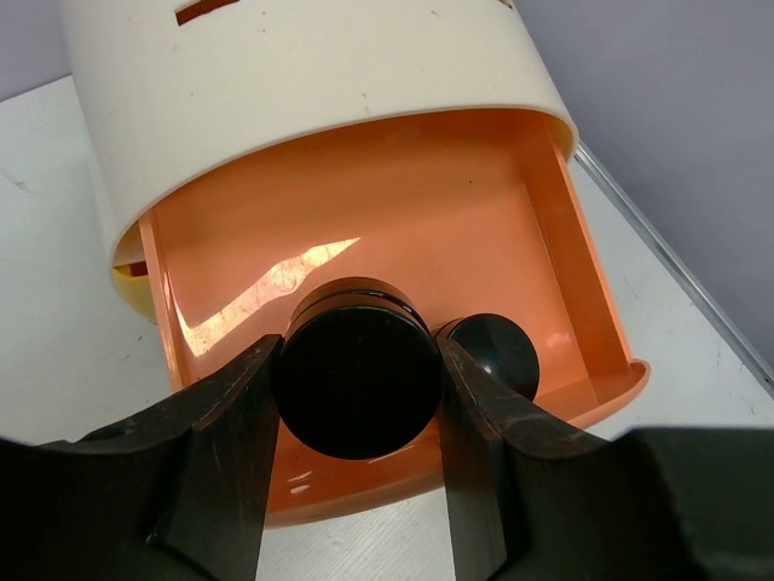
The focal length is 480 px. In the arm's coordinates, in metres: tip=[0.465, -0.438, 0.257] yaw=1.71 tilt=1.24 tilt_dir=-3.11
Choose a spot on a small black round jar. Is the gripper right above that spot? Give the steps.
Small black round jar: pixel (357, 400)
Spot straight below the gripper: (360, 348)
Error right in the picture ≈ -0.004 m
Error up in the picture ≈ -0.018 m
Picture right, in the arm's axes = (cos(yaw), sin(yaw)) = (cos(1.71), sin(1.71)) = (-0.139, 0.990)
Picture up, in the arm's axes = (-sin(yaw), cos(yaw)) = (-0.990, -0.139)
Move = error right × picture right + error up × picture up = -0.004 × (-0.139, 0.990) + (-0.018) × (-0.990, -0.139) = (0.018, -0.001) m
Goal = tip + move = (0.465, -0.438) + (0.018, -0.001) = (0.483, -0.439) m
Length of the move = √(0.018² + (-0.001)²) = 0.018 m
Lined up (within 0.02 m)? 0.018 < 0.02, so yes
